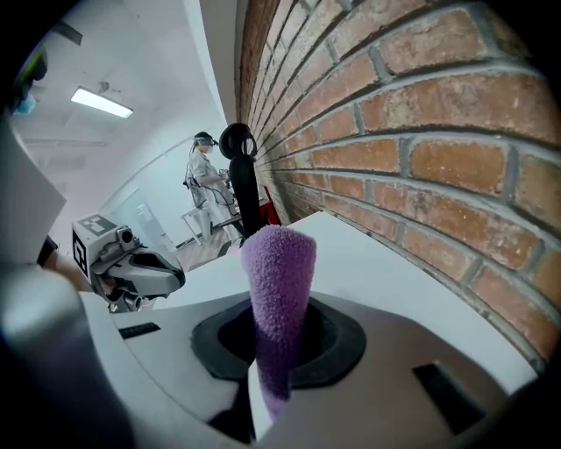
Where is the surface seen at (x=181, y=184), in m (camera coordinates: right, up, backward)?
(-2.288, 0.884, -2.546)

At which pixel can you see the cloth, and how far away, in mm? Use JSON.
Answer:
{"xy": [278, 272], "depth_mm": 62}

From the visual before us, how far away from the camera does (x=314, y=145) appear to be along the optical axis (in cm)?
29.2

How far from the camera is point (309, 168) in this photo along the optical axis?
0.368 meters

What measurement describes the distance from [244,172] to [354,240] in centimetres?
47.9

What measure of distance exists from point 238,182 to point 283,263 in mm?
483

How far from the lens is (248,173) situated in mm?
572

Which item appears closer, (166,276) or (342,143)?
(166,276)

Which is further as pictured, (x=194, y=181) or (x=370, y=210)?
(x=194, y=181)

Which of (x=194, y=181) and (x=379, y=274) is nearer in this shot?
(x=379, y=274)

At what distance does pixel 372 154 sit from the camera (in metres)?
0.163

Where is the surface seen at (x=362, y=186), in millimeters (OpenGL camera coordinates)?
(146, 66, -212)

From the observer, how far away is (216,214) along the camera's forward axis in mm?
1432

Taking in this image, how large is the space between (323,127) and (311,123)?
4.2cm

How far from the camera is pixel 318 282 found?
0.208 metres

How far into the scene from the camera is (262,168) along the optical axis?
1171 millimetres

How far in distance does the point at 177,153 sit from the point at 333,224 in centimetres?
347.7

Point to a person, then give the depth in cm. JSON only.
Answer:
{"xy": [203, 180], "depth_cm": 121.0}

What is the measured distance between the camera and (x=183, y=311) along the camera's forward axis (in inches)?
8.67
